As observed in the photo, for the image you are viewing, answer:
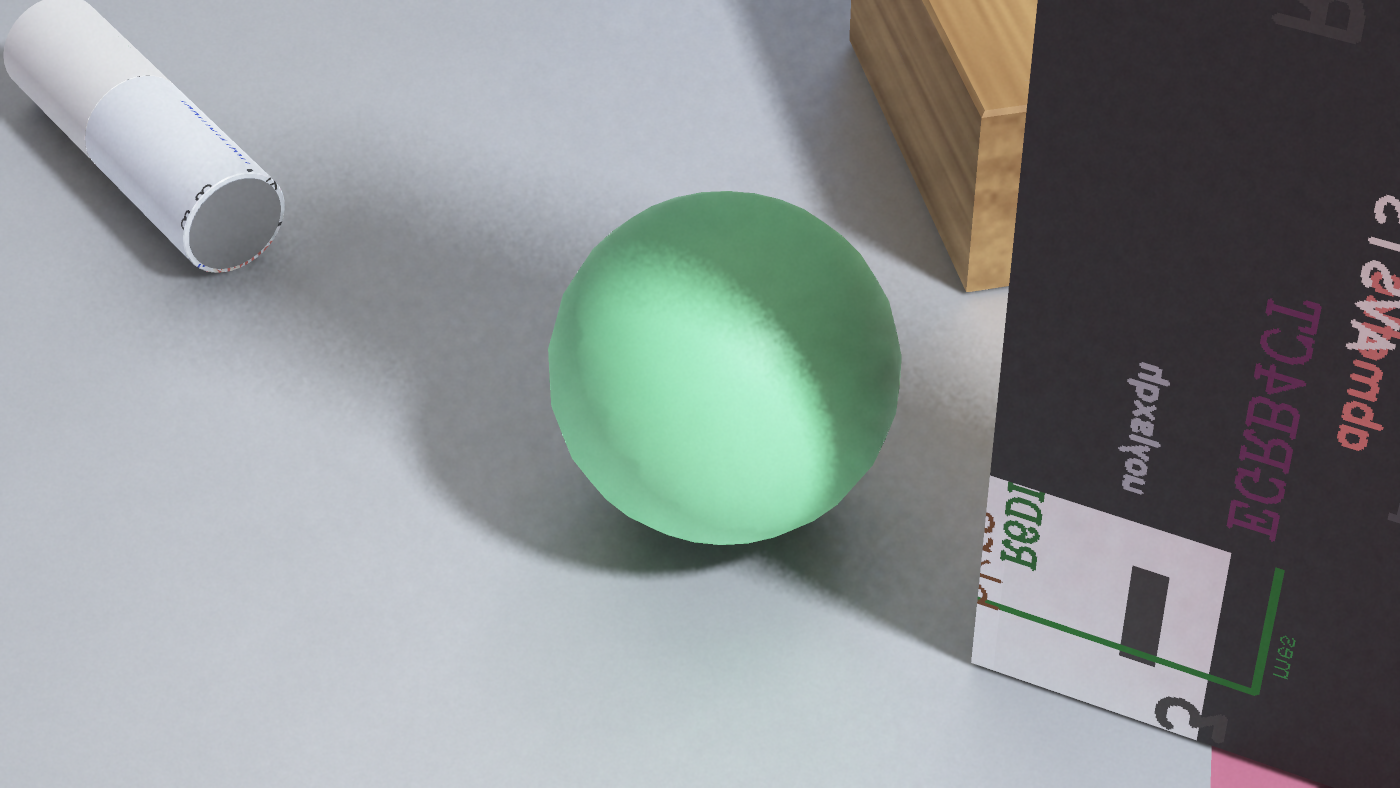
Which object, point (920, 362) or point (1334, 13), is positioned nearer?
point (1334, 13)

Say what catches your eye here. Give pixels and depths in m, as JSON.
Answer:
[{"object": "battery", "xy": [144, 134], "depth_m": 0.513}]

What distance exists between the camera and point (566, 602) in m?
0.455

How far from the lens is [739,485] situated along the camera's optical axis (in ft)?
1.420

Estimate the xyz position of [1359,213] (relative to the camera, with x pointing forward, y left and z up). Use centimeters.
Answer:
(35.8, -8.4, 2.3)

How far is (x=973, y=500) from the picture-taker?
1.550 ft

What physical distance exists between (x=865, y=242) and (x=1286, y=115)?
174 millimetres

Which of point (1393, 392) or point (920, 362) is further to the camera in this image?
point (920, 362)

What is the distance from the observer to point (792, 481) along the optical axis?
435 millimetres

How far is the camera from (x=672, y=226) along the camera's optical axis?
1.436 feet

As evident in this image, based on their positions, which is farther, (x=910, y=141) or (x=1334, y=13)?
(x=910, y=141)

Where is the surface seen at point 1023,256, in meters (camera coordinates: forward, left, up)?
(0.387, -0.044, 0.019)

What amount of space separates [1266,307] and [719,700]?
11.4 cm

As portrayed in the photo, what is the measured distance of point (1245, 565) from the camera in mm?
405

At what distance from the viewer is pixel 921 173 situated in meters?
0.529

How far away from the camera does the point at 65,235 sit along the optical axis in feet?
1.716

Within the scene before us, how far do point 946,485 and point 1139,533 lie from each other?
2.69 inches

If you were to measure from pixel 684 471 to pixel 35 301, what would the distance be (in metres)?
0.144
